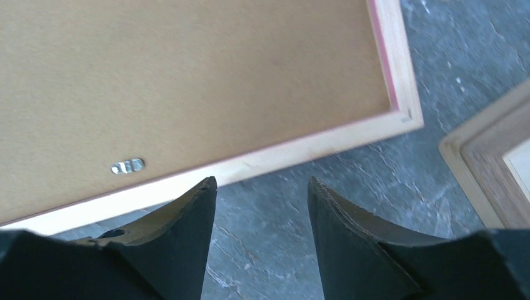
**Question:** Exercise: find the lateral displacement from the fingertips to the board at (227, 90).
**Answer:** 0.023 metres to the left.

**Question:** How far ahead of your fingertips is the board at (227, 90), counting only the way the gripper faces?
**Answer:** About 0.064 metres.

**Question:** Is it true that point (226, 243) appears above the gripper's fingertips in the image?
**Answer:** No.

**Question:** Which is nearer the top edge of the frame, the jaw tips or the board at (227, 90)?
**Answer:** The board at (227, 90).

